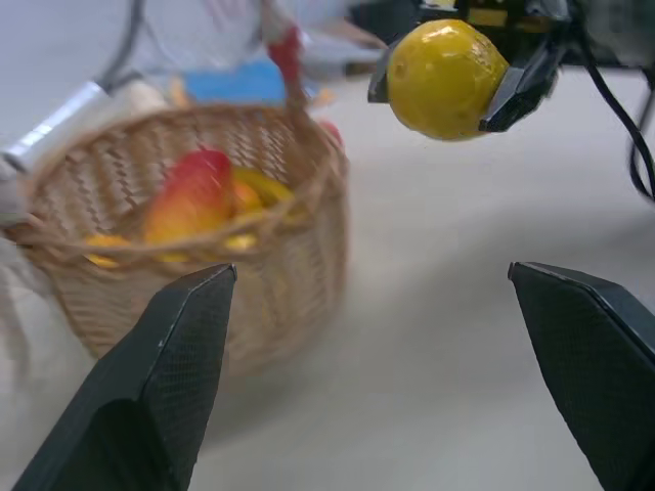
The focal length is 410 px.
Could you tell me how far apart the spot at pixel [164, 117] and the spot at pixel [234, 132] really are? [millimetres] -> Close to 56mm.
Judging by depth only, is the spot at pixel [581, 287] nearer to the viewer than the spot at pixel [280, 269]? Return a boolean. -> true
Estimate depth: the spot at pixel [454, 57]. [millimetres] -> I'd estimate 176mm.
